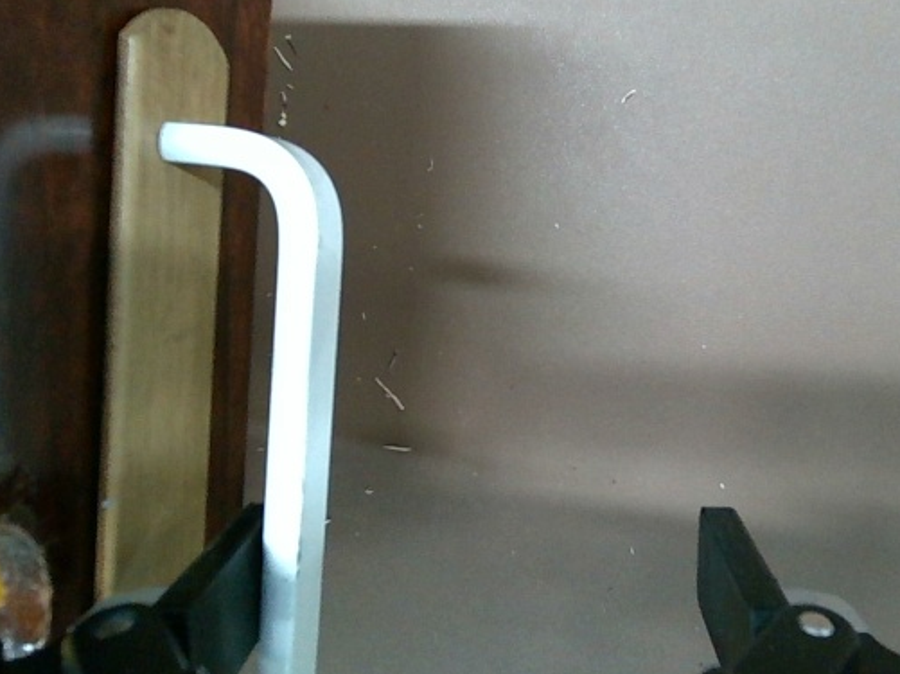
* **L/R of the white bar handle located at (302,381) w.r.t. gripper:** Left
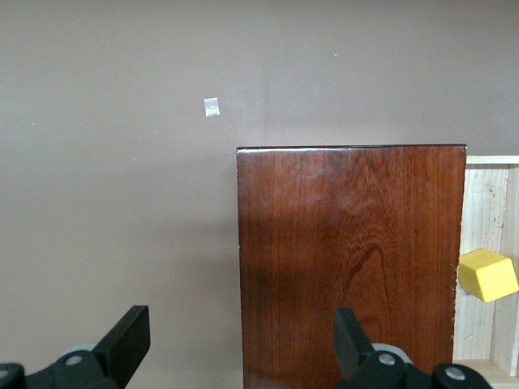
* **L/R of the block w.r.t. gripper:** Right
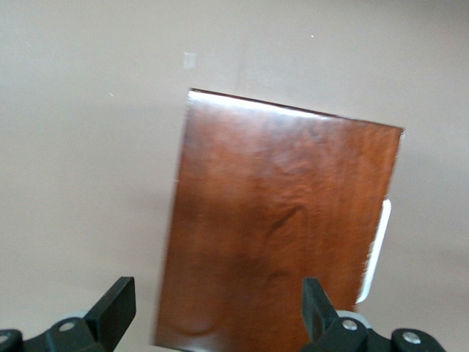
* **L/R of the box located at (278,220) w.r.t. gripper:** Right
